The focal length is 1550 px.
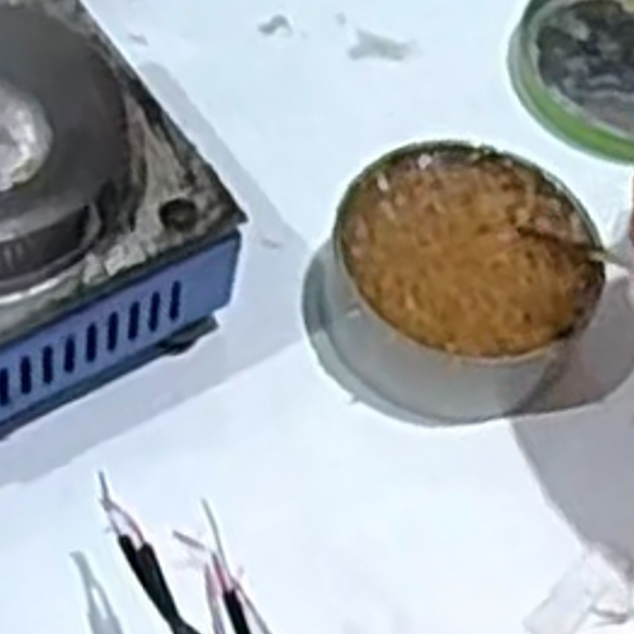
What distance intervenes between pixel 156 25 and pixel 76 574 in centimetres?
16.4

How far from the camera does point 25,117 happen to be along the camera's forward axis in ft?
1.126

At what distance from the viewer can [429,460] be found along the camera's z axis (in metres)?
0.374

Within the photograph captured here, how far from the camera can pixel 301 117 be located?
426mm

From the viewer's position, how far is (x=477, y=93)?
436mm

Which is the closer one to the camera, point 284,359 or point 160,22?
point 284,359

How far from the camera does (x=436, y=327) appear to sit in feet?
1.193

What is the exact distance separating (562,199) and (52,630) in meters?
0.159

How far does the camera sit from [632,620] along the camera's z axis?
1.172ft

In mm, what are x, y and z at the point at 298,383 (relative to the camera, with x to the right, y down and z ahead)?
(-5, 16, 379)

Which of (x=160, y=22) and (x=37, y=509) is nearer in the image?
(x=37, y=509)

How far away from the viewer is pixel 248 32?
1.433 ft

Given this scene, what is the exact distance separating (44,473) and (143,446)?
0.078ft

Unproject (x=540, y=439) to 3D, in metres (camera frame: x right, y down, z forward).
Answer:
(0.053, 0.029, 0.382)

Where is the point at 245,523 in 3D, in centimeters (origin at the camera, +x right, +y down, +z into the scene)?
(-1.6, 4.7, 35.6)

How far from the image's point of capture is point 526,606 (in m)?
0.357

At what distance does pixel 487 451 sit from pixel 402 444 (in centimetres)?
2.0

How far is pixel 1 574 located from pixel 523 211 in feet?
0.500

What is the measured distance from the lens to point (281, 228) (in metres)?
0.404

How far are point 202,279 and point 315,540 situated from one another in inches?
2.54
